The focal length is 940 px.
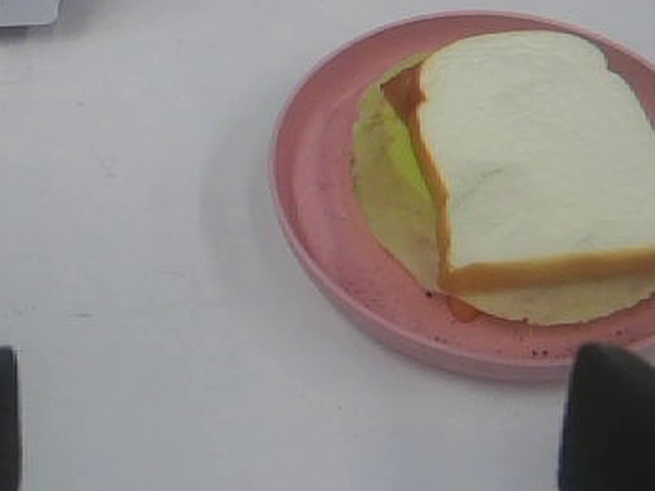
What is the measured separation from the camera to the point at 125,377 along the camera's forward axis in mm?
402

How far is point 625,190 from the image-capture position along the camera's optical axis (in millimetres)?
401

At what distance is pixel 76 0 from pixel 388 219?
0.248 m

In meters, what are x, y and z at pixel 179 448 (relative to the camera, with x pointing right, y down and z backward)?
(-0.060, 0.081, -0.385)

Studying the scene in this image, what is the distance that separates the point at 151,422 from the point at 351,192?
0.141 meters

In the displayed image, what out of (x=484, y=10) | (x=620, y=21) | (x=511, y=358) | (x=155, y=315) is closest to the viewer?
(x=511, y=358)

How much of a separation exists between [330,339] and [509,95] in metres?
0.139

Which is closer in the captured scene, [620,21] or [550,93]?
[550,93]

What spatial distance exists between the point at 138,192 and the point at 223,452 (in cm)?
14.2

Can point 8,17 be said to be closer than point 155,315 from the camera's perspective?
No

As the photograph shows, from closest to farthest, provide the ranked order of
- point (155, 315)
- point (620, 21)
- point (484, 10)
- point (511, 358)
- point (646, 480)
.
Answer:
point (646, 480) < point (511, 358) < point (155, 315) < point (484, 10) < point (620, 21)

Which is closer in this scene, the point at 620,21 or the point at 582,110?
the point at 582,110

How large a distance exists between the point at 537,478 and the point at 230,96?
0.809 feet

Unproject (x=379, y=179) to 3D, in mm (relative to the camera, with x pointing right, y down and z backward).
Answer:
(24, -31, -439)

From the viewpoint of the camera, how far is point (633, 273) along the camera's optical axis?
0.402 metres

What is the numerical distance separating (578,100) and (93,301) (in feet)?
0.783

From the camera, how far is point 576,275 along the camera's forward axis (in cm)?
39.5

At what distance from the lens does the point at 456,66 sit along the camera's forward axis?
0.443 metres

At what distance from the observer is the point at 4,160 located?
470mm

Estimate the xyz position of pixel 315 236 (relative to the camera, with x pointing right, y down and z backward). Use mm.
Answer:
(-6, -4, -437)

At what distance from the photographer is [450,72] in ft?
1.446

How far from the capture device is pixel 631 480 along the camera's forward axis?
0.346 ft

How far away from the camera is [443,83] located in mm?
437
